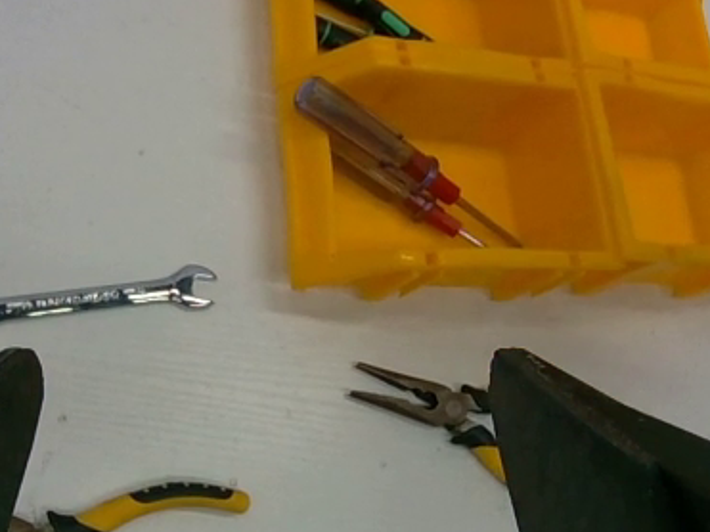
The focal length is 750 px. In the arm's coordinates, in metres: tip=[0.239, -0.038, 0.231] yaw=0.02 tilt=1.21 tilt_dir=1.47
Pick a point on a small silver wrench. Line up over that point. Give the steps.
Small silver wrench: at (69, 303)
Spot straight below the gripper: (136, 456)
Gap right in the picture ≈ -0.038 m
Gap up in the picture ≈ 0.077 m
Picture right, in the arm's axes = (cos(yaw), sin(yaw)) = (cos(0.02), sin(0.02)) = (1.000, 0.020)
Picture up, in the arm's axes = (-sin(yaw), cos(yaw)) = (-0.020, 1.000)
Move = gap right × picture right + gap up × picture up = -0.038 × (1.000, 0.020) + 0.077 × (-0.020, 1.000) = (-0.040, 0.076) m
New position = tip + move = (0.239, -0.038) + (-0.040, 0.076) = (0.199, 0.038) m
Distance to move = √((-0.040)² + 0.076²) = 0.086 m
Lined up to begin with (within 0.02 m)? 0.086 ≥ 0.02, so no
